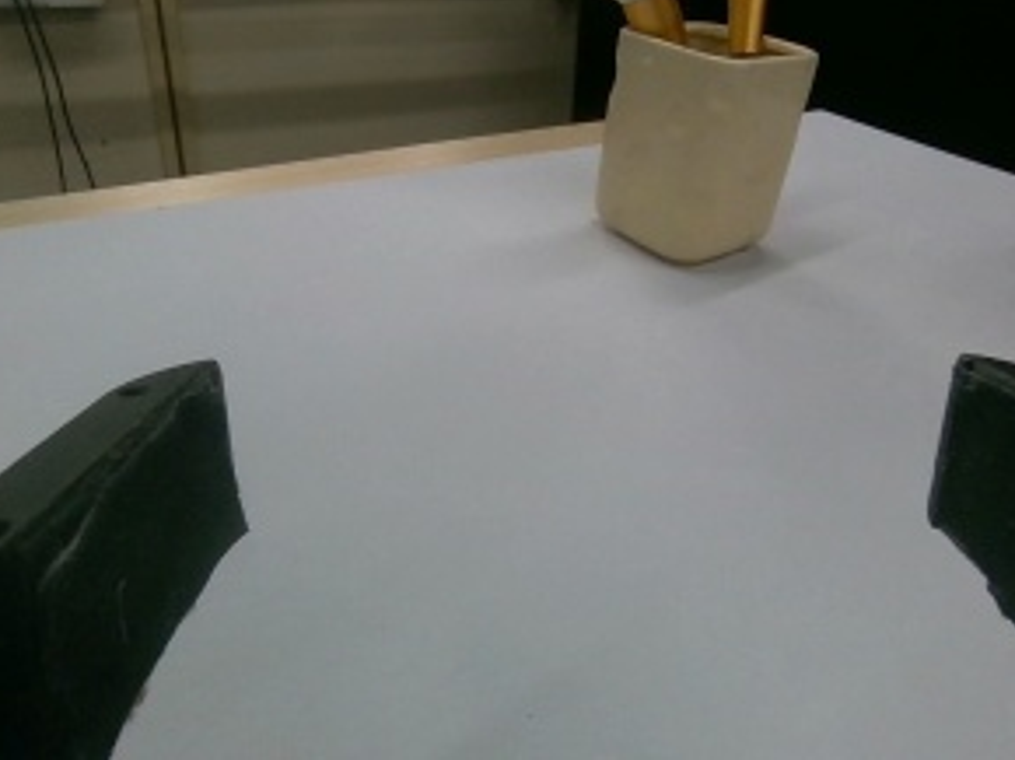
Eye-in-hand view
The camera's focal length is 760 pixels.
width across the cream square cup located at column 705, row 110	3.8 in.
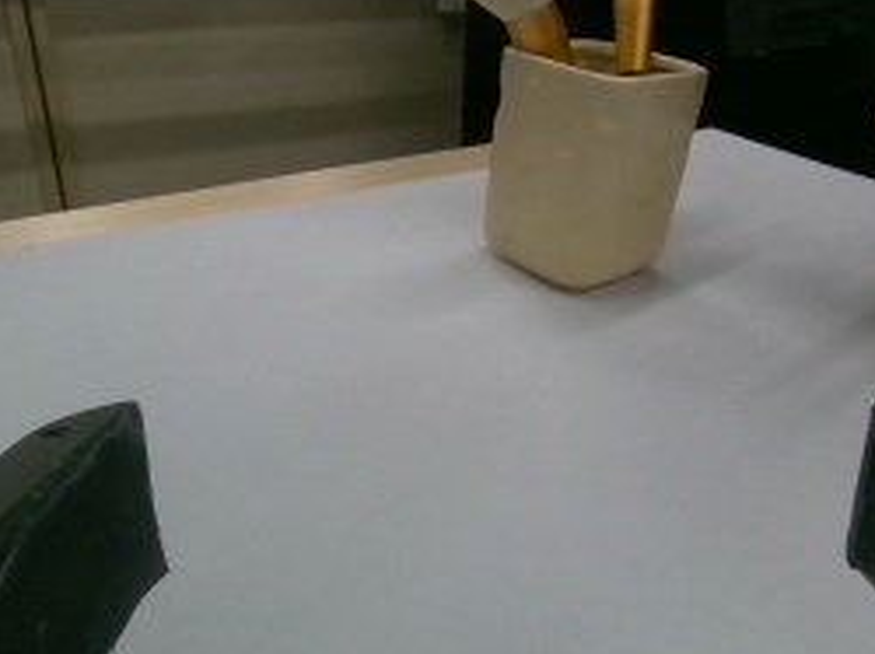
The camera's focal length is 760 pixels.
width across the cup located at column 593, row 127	4.0 in.
